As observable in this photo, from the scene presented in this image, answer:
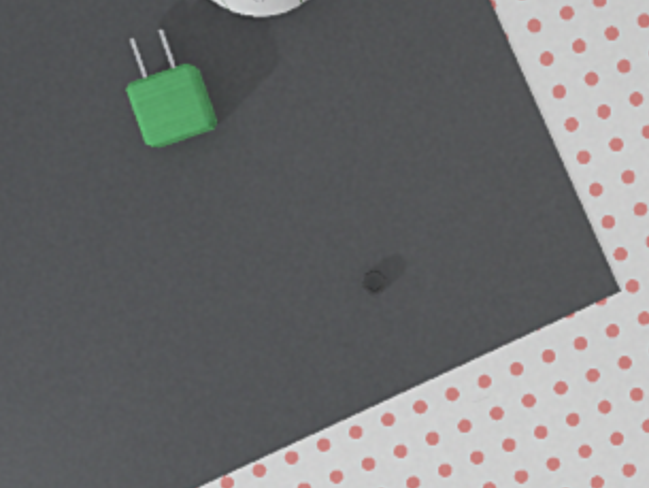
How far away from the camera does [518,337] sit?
40.0cm

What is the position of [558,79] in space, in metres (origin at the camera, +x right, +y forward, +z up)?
(0.104, 0.394, 0.073)

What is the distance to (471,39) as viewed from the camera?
1.293ft

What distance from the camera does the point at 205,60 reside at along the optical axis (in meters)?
0.40

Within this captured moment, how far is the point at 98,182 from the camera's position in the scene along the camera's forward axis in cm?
40.6

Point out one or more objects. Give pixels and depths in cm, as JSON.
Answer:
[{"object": "plug", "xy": [171, 101], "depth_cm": 38.4}]

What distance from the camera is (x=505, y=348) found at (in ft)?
1.32

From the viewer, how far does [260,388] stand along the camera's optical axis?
0.41 m

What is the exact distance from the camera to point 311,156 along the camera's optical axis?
40.1cm

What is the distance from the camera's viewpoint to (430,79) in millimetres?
396
